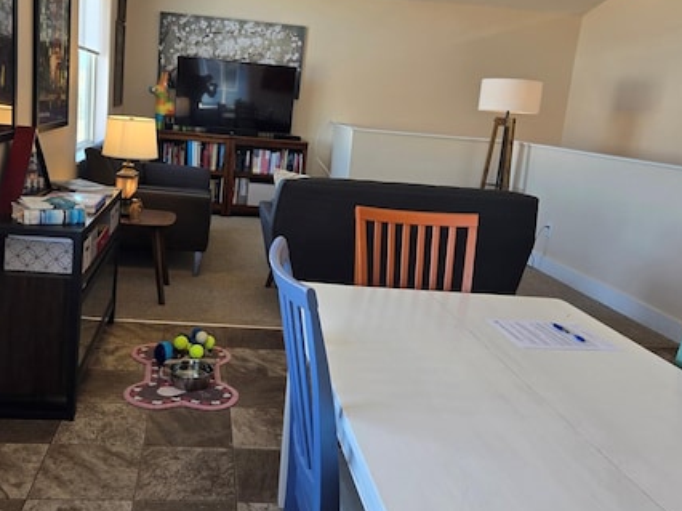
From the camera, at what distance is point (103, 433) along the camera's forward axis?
7.19ft

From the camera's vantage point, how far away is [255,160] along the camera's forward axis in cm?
613

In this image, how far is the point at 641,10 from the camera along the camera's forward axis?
241 inches

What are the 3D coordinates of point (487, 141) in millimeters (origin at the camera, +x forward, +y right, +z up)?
(5863, 1359, 1074)

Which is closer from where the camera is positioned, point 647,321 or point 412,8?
point 647,321

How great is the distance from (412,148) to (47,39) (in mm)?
3605

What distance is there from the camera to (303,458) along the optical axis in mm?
1325

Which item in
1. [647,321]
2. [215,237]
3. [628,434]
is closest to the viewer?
[628,434]

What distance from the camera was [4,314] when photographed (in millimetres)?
2113

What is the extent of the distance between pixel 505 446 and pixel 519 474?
8 cm

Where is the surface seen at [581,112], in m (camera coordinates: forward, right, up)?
(7.02, 2.65, 1.59)

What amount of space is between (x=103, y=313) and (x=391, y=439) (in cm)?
214

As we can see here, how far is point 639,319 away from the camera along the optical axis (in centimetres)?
429

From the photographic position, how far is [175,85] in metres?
6.14

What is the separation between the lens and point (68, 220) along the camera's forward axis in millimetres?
2180

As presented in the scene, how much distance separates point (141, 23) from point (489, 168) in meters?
3.78

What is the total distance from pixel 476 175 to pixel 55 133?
3971mm

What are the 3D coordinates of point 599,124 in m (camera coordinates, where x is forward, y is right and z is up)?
(6.71, 2.71, 1.40)

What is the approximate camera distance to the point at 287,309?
4.08 ft

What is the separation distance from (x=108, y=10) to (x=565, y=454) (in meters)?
4.99

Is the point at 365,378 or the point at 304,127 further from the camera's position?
the point at 304,127

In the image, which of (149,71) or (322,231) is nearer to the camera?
(322,231)

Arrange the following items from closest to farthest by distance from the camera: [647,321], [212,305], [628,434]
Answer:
[628,434], [212,305], [647,321]
